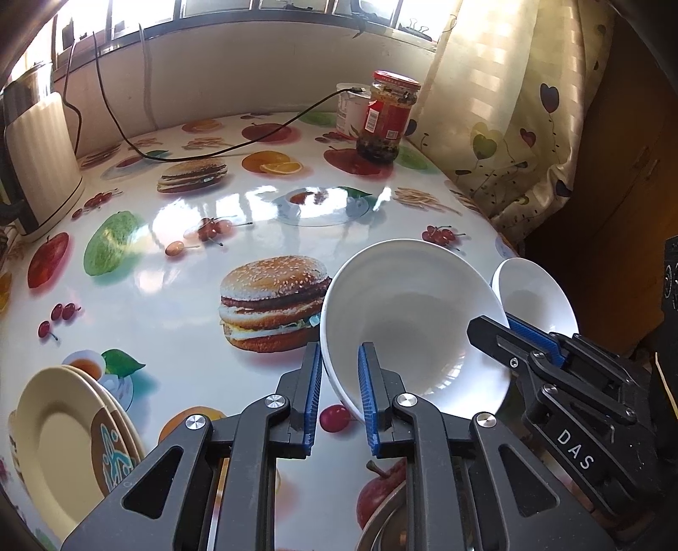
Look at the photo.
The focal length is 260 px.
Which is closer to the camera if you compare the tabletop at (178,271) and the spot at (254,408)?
The spot at (254,408).
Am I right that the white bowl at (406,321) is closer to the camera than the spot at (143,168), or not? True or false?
True.
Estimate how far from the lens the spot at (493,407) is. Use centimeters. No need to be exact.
11cm.
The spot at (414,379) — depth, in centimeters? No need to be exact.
15cm.
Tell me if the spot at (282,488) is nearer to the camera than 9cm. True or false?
False.
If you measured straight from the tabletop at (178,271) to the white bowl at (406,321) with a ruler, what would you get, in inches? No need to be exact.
7in.
